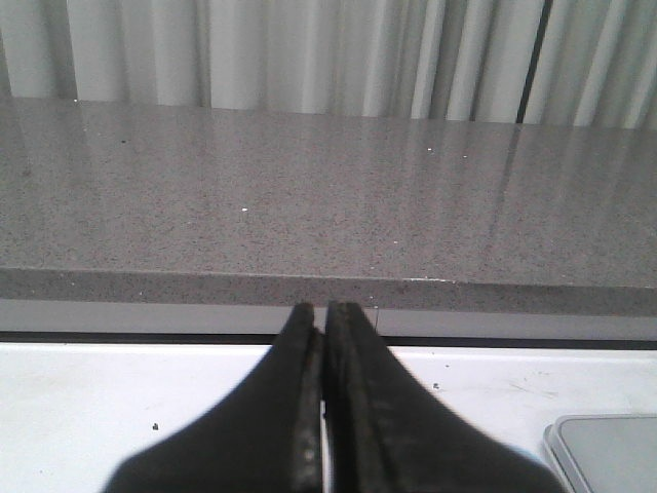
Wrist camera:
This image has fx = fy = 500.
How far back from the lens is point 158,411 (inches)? ~18.9 in
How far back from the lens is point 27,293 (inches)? ~20.6 in
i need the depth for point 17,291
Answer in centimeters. ~52.2 cm
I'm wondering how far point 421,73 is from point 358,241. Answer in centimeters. ~59.3 cm
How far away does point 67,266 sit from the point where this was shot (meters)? ~0.518 m
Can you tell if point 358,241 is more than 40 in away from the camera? no
